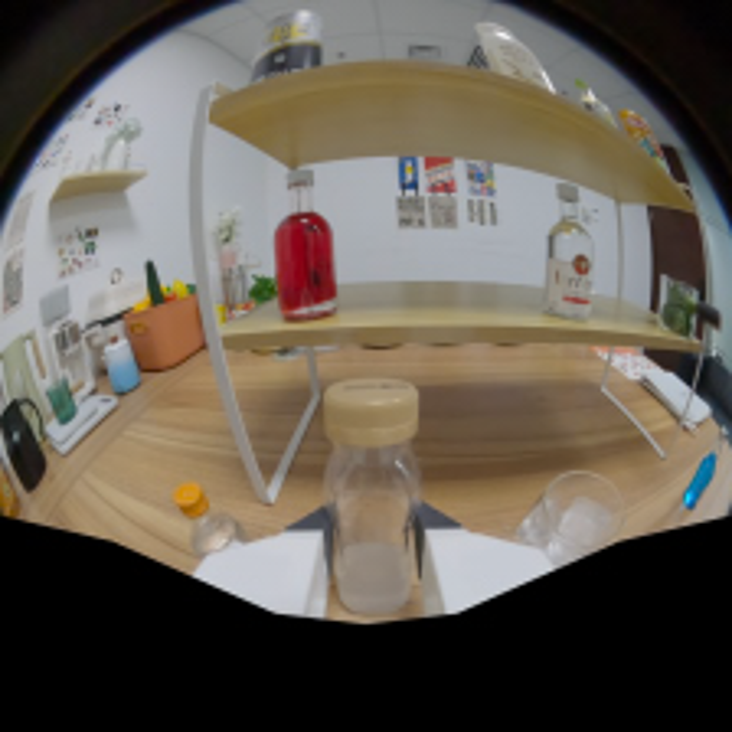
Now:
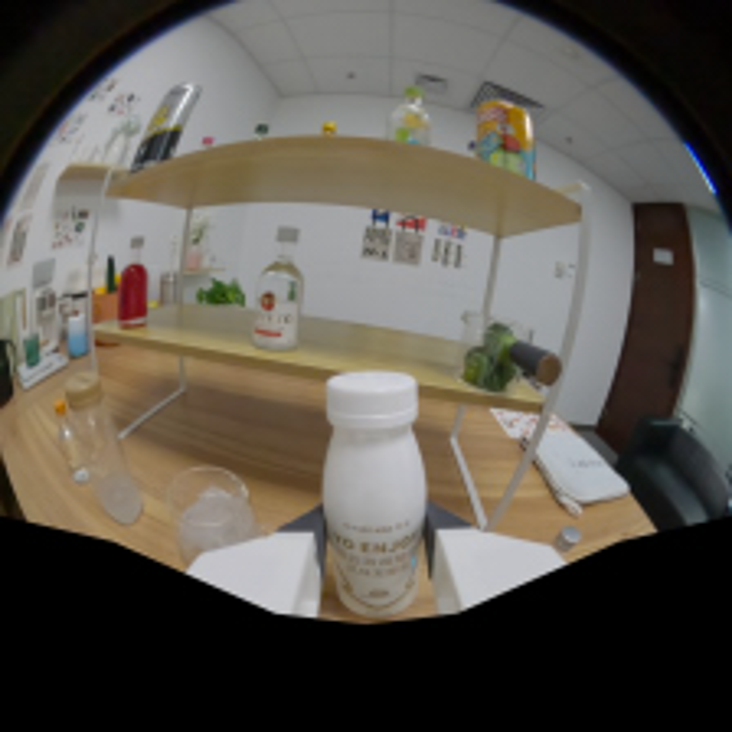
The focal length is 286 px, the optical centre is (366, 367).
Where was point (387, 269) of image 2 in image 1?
[427, 236]
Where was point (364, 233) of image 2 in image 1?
[396, 204]
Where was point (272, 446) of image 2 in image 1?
[483, 434]
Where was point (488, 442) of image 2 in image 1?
[623, 387]
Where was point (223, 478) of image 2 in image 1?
[565, 481]
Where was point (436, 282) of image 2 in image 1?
[477, 242]
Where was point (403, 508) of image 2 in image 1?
moved
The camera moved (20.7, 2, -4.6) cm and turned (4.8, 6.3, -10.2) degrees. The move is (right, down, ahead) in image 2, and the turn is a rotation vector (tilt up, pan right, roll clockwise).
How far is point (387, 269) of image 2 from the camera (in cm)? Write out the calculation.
In image 1: (427, 236)
Lens distortion: too large to triangulate
Depth by eye ≈ 192.5 cm
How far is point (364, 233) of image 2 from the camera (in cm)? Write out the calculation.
In image 1: (396, 204)
Lens distortion: too large to triangulate
Depth by eye ≈ 185.1 cm
